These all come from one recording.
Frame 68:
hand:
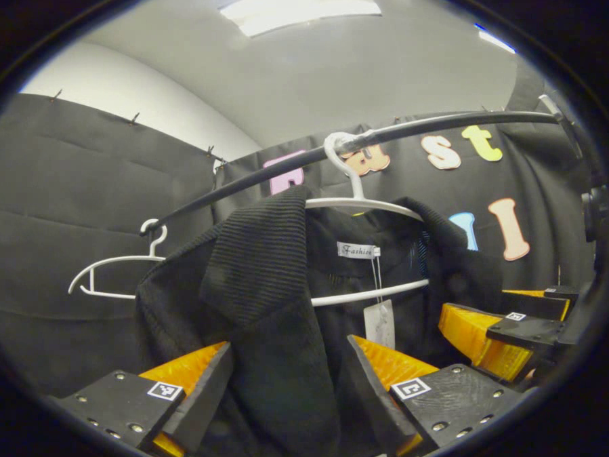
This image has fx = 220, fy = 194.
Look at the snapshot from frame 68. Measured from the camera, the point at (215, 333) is 12.8cm away.
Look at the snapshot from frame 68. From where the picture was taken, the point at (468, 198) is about 67.7cm away.
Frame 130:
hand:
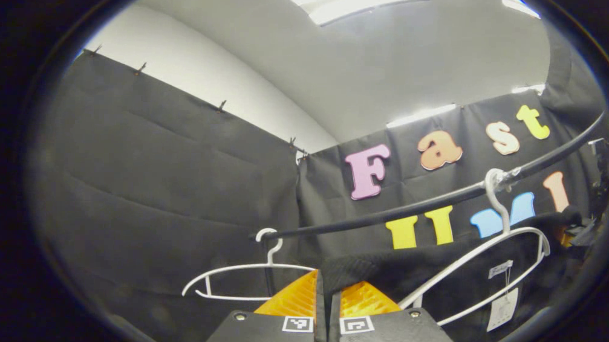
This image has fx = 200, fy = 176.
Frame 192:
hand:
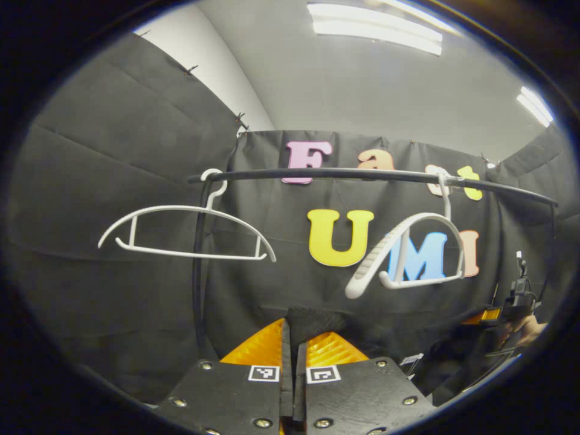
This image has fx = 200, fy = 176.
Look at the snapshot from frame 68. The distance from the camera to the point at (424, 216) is 22.5cm.
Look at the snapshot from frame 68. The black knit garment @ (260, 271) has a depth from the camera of 13.3cm.
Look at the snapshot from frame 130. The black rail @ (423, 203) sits 22.2cm from the camera.
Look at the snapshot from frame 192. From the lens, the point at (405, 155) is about 96.5cm away.
